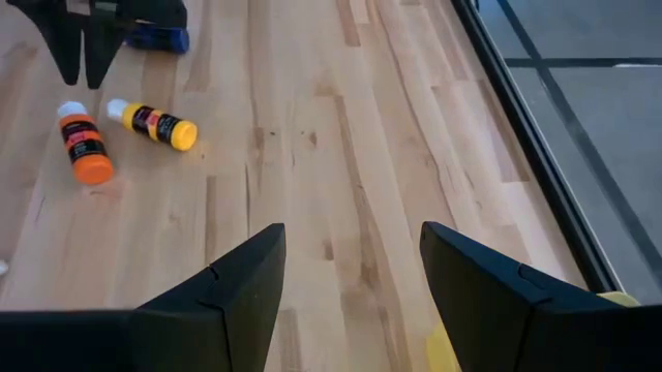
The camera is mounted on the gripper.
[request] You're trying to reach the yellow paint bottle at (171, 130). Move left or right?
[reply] left
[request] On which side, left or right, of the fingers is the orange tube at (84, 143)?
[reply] left
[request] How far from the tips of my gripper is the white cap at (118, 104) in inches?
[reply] 15.4
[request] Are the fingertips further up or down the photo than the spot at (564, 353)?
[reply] up
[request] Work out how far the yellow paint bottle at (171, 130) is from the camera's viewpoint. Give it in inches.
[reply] 14.6
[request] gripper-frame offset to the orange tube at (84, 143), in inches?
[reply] left: 10.6 / down: 1.1 / forward: 9.8
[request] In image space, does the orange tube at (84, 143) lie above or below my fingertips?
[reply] above
